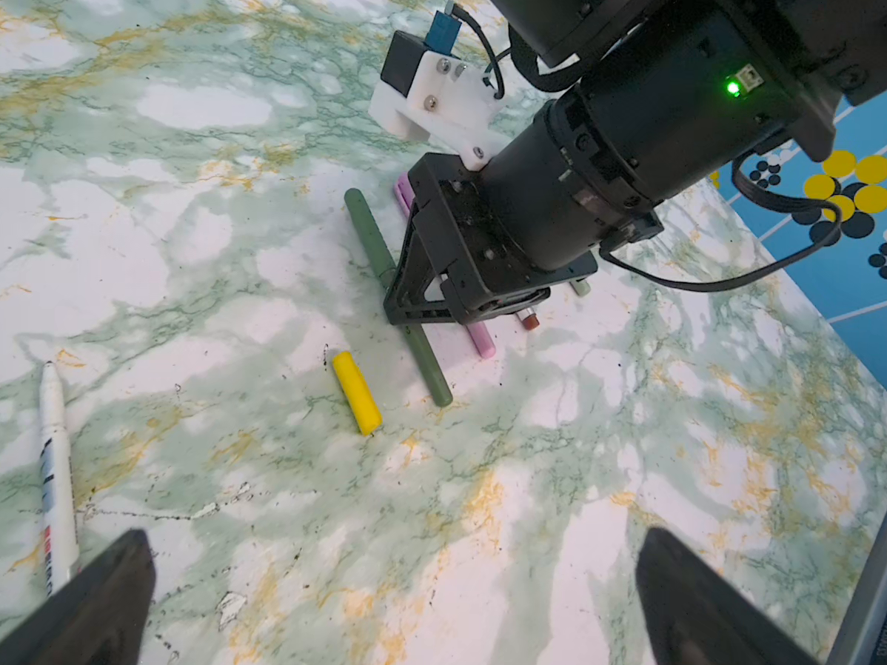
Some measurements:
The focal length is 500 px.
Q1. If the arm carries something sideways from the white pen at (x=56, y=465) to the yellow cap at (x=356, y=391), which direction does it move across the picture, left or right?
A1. Right

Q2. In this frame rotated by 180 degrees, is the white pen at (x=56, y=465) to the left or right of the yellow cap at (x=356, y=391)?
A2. Right

